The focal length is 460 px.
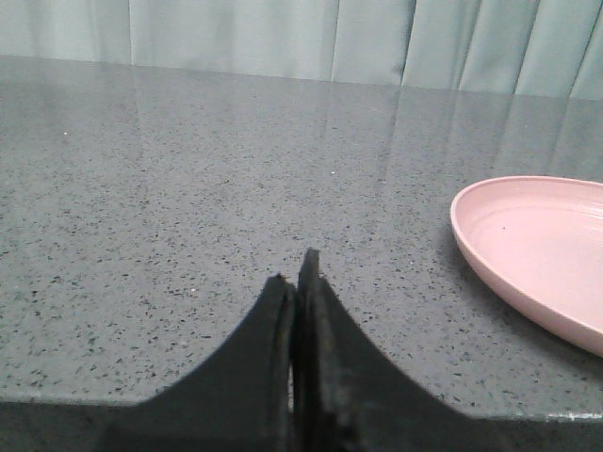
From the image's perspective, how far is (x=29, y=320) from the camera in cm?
21.2

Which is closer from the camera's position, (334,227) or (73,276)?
(73,276)

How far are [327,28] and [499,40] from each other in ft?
0.91

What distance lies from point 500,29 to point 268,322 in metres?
0.78

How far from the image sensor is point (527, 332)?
0.23m

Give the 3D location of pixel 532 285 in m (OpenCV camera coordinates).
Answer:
(0.128, 0.045, 0.259)

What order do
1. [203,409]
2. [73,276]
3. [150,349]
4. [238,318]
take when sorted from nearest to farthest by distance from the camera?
1. [203,409]
2. [150,349]
3. [238,318]
4. [73,276]

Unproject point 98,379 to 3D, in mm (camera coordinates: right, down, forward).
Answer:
(-81, 69, 185)

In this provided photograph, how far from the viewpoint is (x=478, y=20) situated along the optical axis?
0.72 metres

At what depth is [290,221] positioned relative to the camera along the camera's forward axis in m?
0.32

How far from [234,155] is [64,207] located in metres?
0.15

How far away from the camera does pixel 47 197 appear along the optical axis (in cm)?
32.2

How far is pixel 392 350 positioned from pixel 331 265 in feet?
0.23

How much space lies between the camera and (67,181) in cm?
34.8

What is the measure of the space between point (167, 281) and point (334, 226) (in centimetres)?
11.7

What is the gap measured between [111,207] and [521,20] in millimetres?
697

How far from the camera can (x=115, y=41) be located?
737 mm

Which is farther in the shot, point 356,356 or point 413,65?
point 413,65

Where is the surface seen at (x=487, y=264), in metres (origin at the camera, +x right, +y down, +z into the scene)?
(0.094, 0.030, 0.235)

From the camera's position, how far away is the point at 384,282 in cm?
25.7

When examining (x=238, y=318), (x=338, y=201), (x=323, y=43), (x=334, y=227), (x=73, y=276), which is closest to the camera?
(x=238, y=318)

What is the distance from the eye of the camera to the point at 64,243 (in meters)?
0.27

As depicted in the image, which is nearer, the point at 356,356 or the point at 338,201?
the point at 356,356
